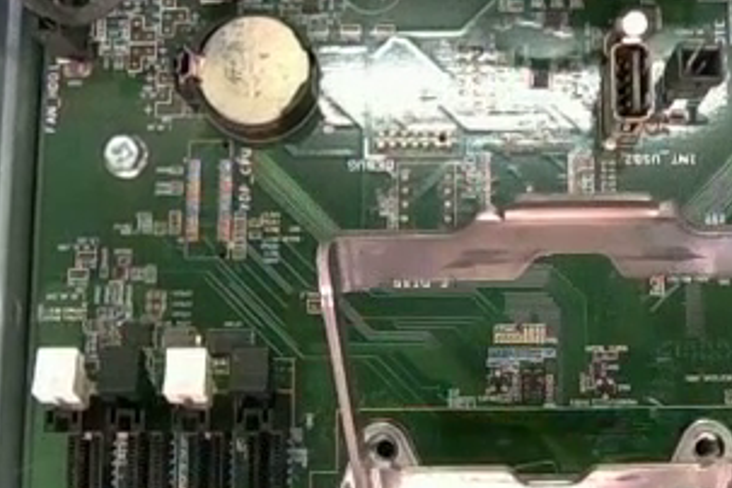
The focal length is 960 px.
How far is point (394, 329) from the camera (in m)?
0.168
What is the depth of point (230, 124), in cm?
16.8
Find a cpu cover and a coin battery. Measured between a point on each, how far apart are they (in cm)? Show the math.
Cpu cover: pixel (576, 245), depth ≈ 17.0 cm
Coin battery: pixel (254, 76), depth ≈ 16.8 cm
Gap across the image ≈ 6.4 cm
Depth gap = 17.0 − 16.8 = 0.2 cm
Straight-line distance = √(gap across the image² + depth gap²) = √(6.4² + 0.2²) = 6.4 cm
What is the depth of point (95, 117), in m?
0.172
